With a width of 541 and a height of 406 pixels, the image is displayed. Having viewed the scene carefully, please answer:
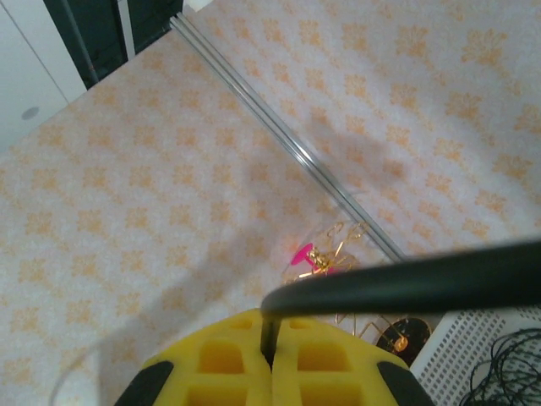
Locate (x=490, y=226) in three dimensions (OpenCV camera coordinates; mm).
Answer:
(411, 49, 622)

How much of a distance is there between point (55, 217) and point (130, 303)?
0.783ft

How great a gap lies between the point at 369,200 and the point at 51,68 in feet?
8.489

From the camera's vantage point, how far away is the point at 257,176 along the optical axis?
2.754 feet

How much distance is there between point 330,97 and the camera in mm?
667

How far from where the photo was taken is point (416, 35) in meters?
0.454

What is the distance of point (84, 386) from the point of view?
66.5 centimetres

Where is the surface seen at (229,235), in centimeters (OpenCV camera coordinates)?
(-10.7, 8.5, 79.9)

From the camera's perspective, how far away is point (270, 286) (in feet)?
2.678

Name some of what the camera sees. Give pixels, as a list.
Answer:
- black cable [406,284]

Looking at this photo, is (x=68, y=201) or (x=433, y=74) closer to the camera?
(x=433, y=74)

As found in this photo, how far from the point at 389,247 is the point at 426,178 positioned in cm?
31.9

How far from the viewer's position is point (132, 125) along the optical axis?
757mm

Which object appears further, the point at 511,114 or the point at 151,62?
the point at 151,62

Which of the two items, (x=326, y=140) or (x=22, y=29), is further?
(x=22, y=29)

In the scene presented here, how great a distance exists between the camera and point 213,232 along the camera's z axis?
2.583 ft

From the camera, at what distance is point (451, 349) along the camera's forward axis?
0.589 metres

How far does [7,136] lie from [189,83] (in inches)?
101.63
